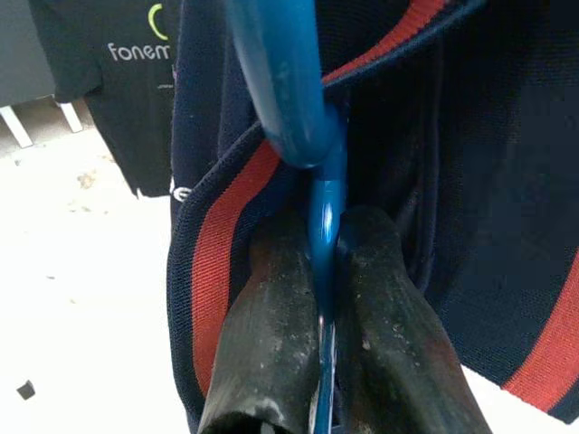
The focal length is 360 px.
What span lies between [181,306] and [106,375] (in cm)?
86.8

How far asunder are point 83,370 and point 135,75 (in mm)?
647

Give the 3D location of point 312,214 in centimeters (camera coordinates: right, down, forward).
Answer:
(0.5, -0.1, 8.7)

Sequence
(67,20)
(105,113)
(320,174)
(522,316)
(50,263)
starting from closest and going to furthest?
(320,174) → (522,316) → (67,20) → (105,113) → (50,263)

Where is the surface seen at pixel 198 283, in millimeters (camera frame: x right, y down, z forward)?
(-25, 17, 100)

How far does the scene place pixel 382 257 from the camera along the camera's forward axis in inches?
2.83

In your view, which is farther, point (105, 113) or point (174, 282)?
point (105, 113)

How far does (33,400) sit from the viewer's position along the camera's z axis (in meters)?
0.778

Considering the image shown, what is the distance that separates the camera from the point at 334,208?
8.7cm

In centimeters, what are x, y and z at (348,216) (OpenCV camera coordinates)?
(1.4, -0.1, 8.8)

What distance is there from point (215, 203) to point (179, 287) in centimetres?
2.5

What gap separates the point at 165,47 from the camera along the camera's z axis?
0.636 meters

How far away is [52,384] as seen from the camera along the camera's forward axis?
2.618 ft

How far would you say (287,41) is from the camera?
0.066 m

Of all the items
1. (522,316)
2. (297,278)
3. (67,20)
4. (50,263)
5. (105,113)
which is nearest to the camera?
(297,278)

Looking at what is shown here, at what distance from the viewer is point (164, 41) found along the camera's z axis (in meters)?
0.630

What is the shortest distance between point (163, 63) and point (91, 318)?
617 mm

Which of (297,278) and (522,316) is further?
(522,316)

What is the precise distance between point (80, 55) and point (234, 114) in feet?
2.454

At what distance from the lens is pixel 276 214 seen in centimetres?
9.6

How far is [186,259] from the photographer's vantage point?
0.320 feet

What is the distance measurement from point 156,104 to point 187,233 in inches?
28.29

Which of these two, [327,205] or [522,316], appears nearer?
[327,205]
